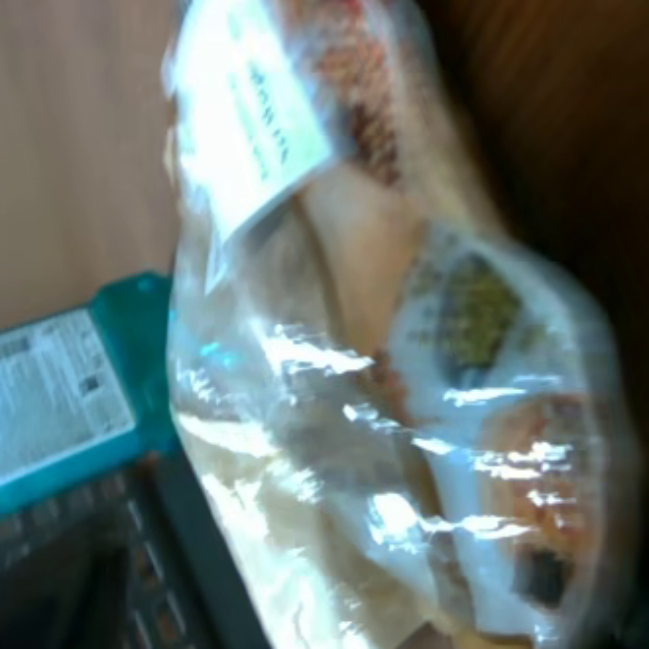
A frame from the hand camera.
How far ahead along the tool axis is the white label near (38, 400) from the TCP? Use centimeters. 12.1 centimeters
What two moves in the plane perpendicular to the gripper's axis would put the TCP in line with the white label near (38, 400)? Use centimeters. Left: 11.3 centimeters, down: 5.7 centimeters
